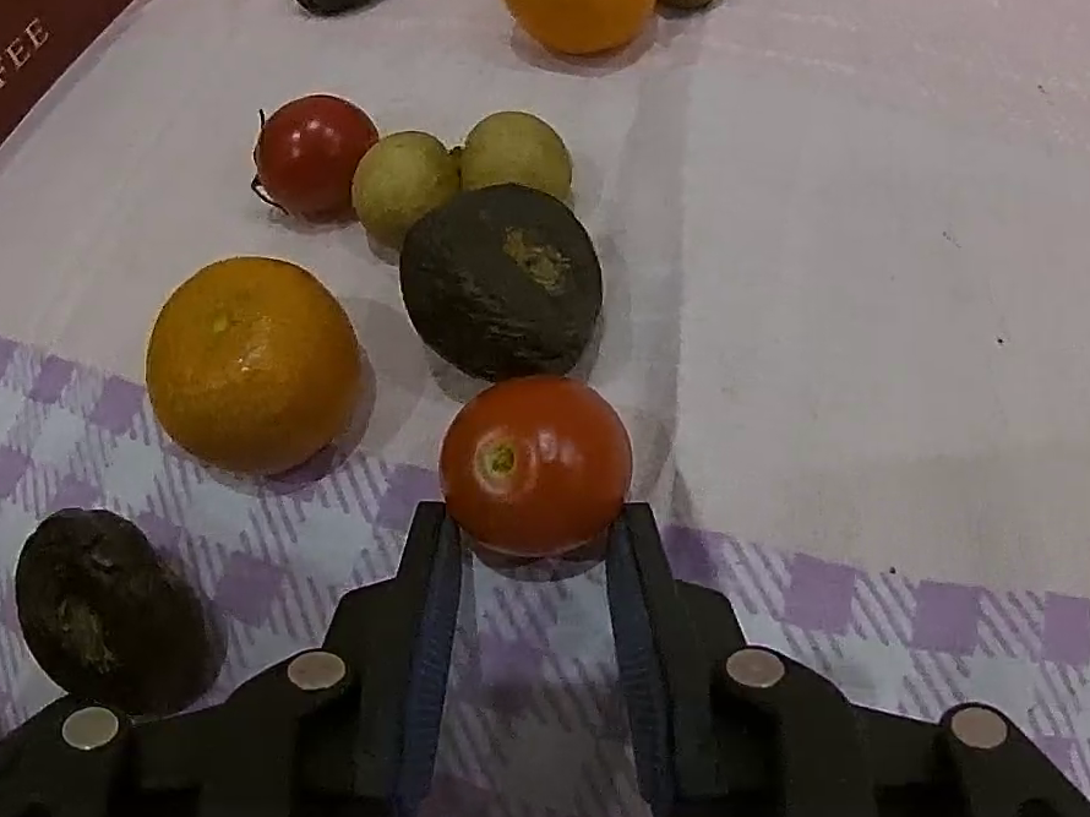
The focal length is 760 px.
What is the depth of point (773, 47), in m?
0.19
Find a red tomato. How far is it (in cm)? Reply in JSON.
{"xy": [538, 455], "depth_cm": 10.7}
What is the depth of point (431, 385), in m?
0.15
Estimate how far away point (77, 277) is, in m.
0.18
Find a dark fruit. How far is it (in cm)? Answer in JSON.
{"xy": [109, 621], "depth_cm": 10.6}
